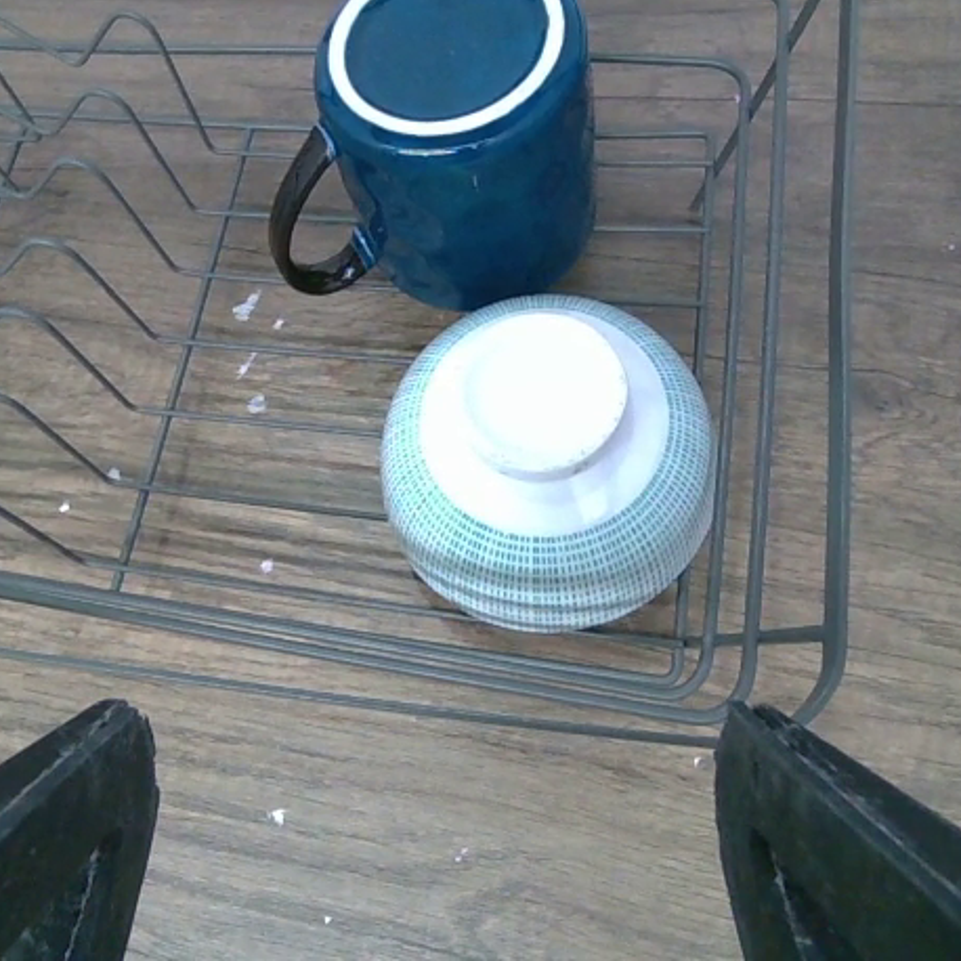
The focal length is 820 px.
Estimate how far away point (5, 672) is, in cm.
30.3
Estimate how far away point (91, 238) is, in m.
0.37
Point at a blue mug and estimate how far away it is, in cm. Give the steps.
Location: (452, 68)
Opposite edges: (311, 132), (592, 132)
Size in pixels = 592 − 311 = 281 px
Actual size ≈ 8.6 cm
Depth = focal length × actual size ÷ size in pixels = 820 × 8.6 ÷ 281 = 25.1 cm
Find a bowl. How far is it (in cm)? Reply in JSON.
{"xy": [548, 447], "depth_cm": 21.8}
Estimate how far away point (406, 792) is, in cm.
27.1
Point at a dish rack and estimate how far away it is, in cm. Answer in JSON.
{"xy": [59, 395], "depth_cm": 34.1}
